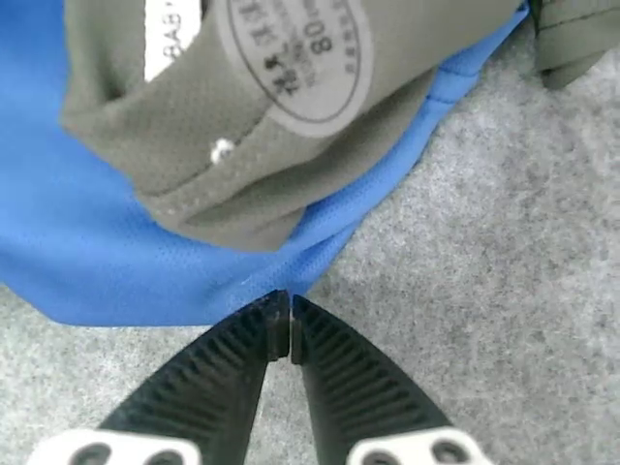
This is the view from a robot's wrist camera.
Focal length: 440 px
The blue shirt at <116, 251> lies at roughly 13 centimeters from the camera.
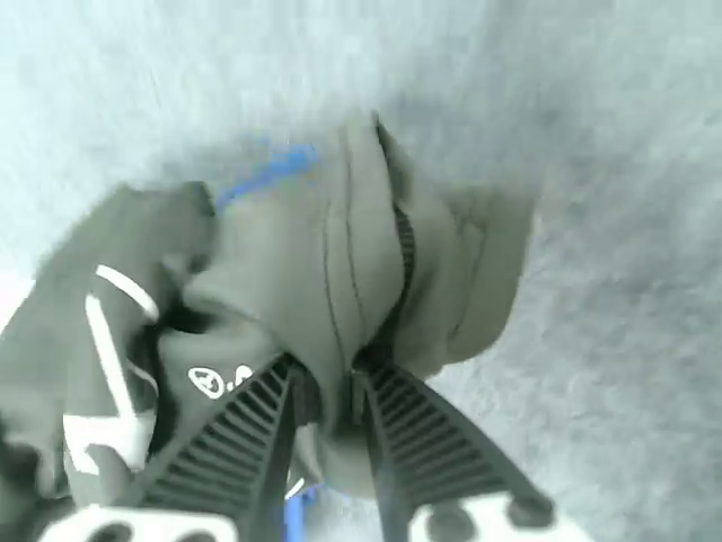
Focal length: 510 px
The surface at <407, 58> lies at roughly 23 centimeters from the camera.
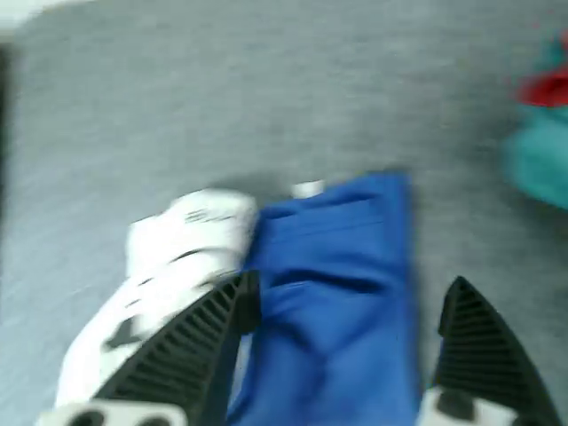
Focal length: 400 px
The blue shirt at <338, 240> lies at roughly 30 centimeters from the camera.
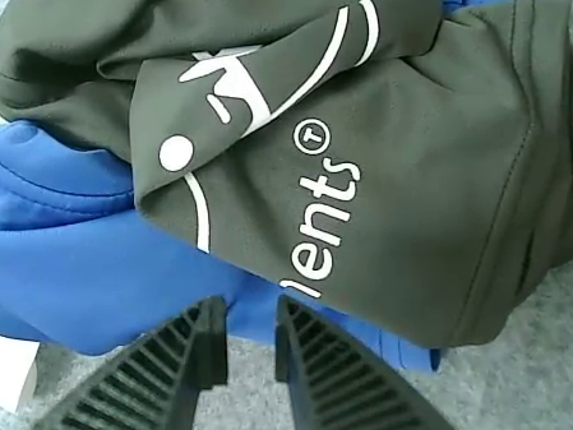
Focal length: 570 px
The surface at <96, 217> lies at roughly 19 centimeters from the camera.
